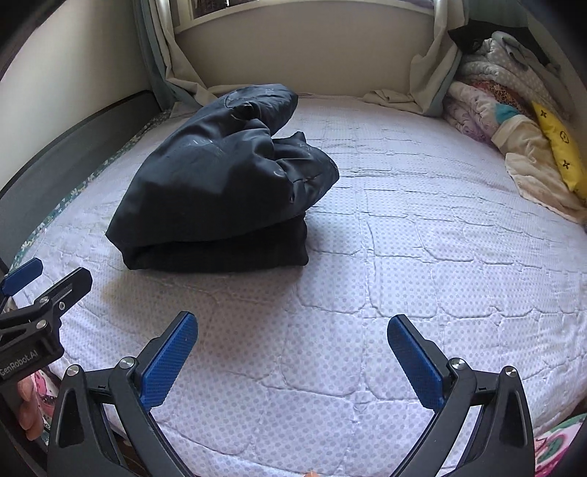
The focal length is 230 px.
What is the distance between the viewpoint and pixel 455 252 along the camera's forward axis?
225mm

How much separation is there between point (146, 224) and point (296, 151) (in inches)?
6.32

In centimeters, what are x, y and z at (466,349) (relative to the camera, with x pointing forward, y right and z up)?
(15.0, 16.6, -9.2)

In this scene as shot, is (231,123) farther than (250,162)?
Yes

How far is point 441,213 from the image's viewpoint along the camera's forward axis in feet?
0.89

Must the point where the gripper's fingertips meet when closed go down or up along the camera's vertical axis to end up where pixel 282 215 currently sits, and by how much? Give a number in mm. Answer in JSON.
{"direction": "up", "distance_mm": 64}

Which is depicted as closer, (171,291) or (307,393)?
(307,393)

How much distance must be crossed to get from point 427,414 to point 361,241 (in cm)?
19.9

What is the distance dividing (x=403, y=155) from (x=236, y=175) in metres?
0.39

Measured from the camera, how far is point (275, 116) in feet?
0.80

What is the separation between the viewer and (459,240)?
237mm

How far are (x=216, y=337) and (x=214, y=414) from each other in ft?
0.24

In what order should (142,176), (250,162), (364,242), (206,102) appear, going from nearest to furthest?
(250,162)
(142,176)
(364,242)
(206,102)

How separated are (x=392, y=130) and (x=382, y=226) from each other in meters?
0.40

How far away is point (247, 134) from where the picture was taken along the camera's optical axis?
0.17 metres

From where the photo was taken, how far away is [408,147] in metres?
0.41

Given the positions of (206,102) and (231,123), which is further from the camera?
(206,102)

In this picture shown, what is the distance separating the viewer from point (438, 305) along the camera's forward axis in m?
0.19

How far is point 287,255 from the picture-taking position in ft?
0.73

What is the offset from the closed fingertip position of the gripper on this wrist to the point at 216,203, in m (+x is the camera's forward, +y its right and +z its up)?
(0.032, -0.056, 0.073)

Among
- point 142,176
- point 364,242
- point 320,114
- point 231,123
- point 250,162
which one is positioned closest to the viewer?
point 250,162

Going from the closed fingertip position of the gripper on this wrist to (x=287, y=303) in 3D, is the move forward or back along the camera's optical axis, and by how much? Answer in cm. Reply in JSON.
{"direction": "forward", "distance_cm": 8.5}

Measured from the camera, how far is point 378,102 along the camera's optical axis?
715 millimetres

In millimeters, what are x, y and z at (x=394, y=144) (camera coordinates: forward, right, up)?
(426, 232, 240)

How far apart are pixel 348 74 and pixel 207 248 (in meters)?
0.98

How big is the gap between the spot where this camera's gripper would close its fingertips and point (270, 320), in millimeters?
82

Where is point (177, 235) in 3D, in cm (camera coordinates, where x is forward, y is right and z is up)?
(18.9, -10.3, 1.5)
